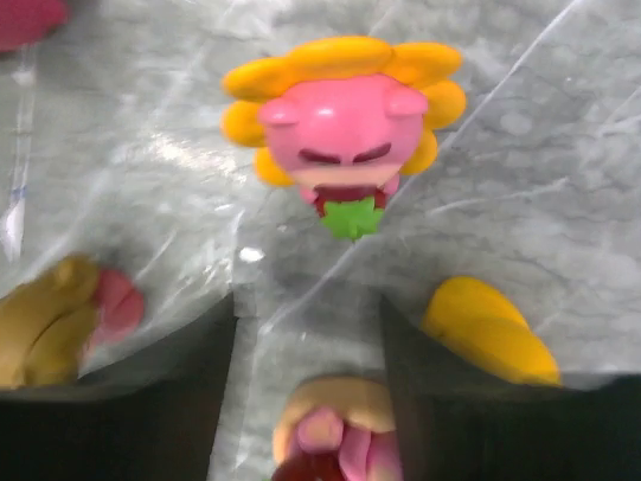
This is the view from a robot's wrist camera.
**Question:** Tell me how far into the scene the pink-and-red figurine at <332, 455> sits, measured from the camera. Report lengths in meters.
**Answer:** Maybe 0.158 m.

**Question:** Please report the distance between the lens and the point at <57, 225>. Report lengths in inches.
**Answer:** Maybe 6.6 in.

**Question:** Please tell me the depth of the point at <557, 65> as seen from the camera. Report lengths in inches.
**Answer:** It's about 5.5 in away.

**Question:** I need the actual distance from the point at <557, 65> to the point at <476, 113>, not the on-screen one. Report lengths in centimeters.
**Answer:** I'd say 2.7 cm.

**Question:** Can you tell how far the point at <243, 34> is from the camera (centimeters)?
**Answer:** I'd say 14.1 cm.

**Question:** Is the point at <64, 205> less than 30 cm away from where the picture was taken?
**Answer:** Yes.

